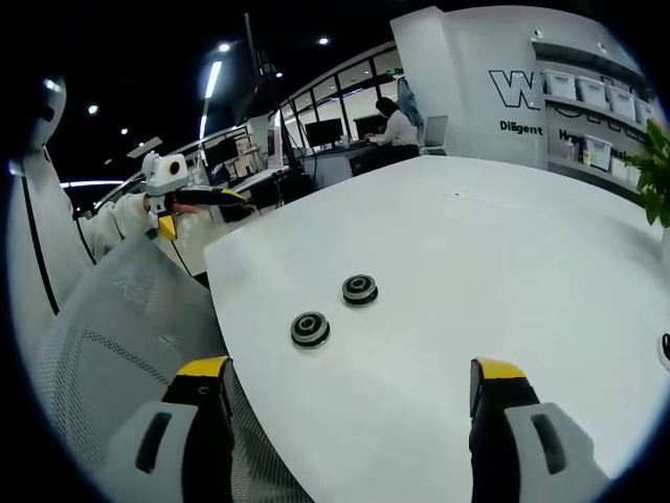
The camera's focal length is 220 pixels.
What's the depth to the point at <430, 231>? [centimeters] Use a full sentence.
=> The depth of the point at <430, 231> is 38.0 centimeters.
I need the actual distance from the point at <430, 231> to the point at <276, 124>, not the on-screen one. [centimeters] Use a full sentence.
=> Measured point to point, the point at <430, 231> and the point at <276, 124> are 75.9 centimeters apart.
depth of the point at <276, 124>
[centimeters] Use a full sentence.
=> The camera is separated from the point at <276, 124> by 75.5 centimeters.
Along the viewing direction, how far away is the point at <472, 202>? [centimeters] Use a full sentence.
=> The point at <472, 202> sits 45.1 centimeters from the camera.
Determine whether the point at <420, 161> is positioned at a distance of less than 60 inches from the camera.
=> yep
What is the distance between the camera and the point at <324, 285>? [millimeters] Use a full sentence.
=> The camera is separated from the point at <324, 285> by 314 millimeters.
